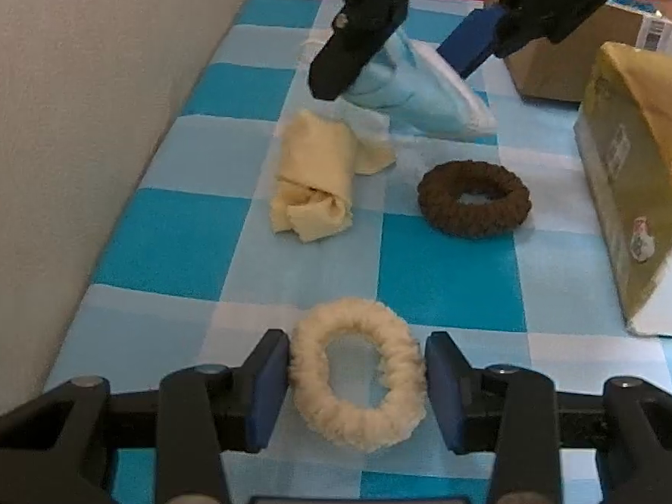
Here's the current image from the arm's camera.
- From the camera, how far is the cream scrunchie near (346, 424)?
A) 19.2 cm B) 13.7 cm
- B
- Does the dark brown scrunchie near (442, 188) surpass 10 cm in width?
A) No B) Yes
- A
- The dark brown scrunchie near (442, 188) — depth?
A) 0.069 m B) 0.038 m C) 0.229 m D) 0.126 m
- C
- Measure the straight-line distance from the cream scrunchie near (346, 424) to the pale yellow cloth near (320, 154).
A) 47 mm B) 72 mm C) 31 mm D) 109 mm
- D
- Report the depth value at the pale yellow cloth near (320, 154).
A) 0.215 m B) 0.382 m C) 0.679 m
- A
